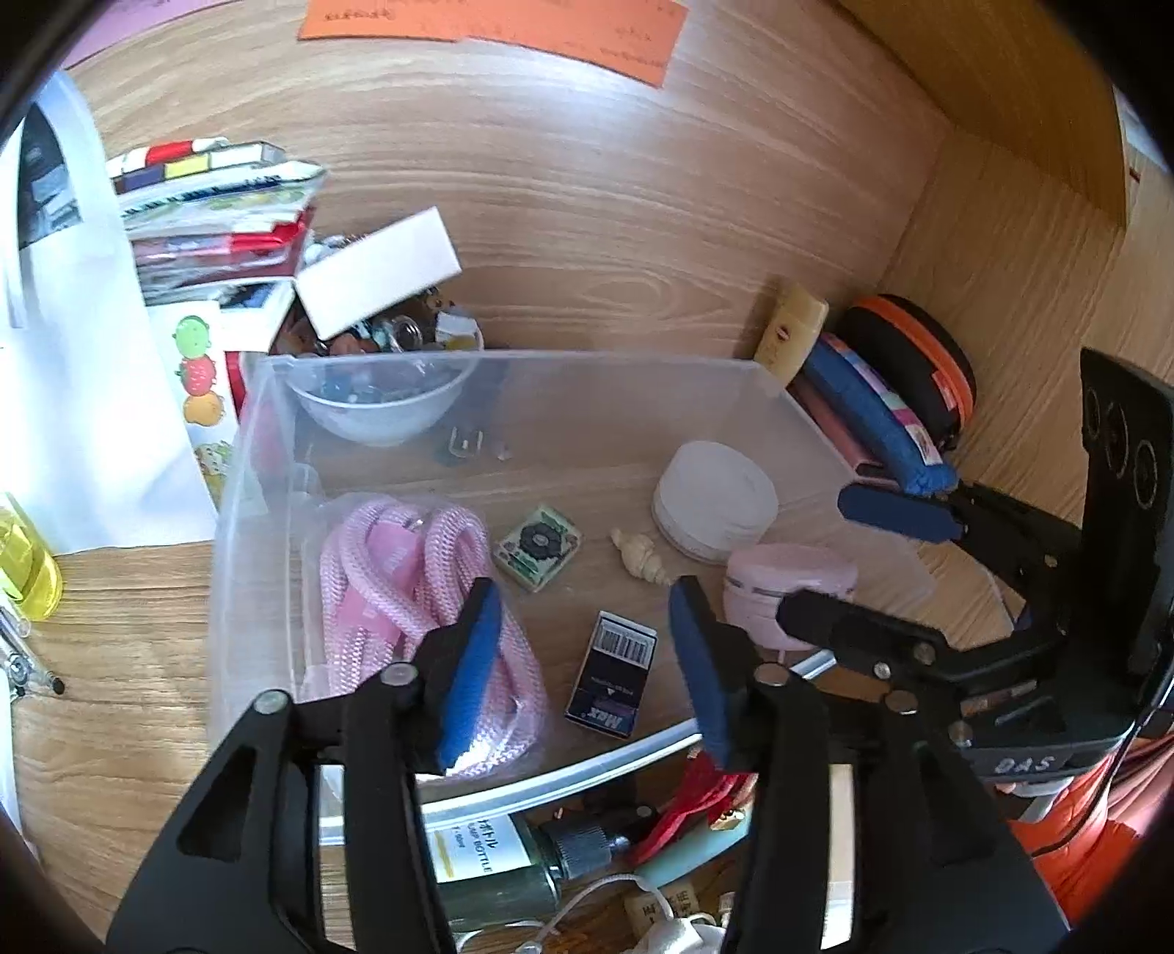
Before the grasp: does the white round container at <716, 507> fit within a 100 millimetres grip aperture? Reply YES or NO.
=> YES
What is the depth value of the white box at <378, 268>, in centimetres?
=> 16.6
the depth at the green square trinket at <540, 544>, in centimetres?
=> 19.3
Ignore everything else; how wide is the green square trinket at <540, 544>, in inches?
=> 1.5
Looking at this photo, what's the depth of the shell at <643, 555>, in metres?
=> 0.215
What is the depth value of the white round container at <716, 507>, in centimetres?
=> 21.7
